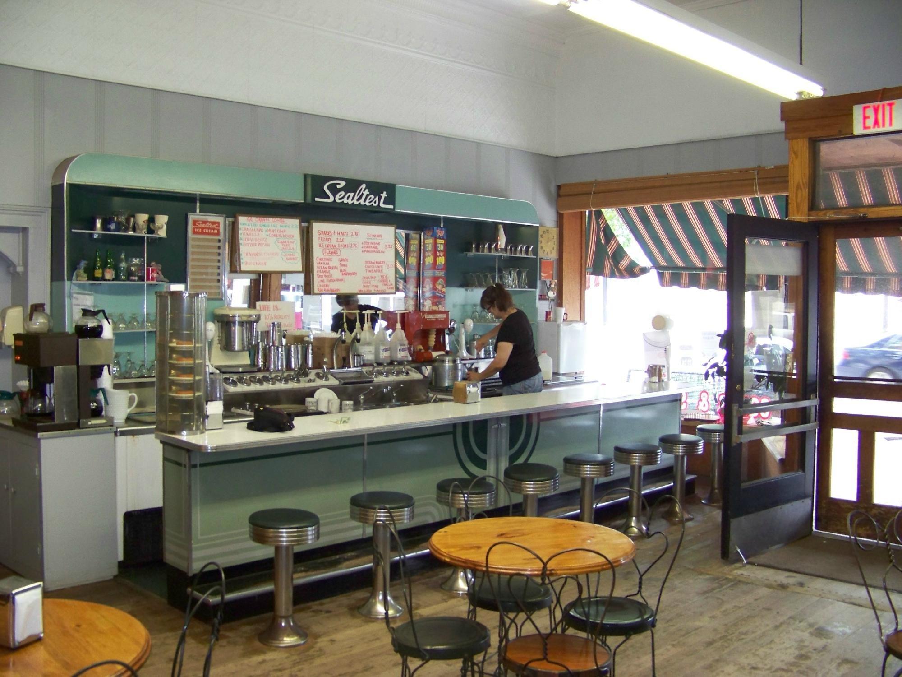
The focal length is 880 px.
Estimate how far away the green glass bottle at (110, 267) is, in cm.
598.0
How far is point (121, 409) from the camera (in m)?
5.633
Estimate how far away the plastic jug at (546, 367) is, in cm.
850.8
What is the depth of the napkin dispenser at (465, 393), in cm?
596.9
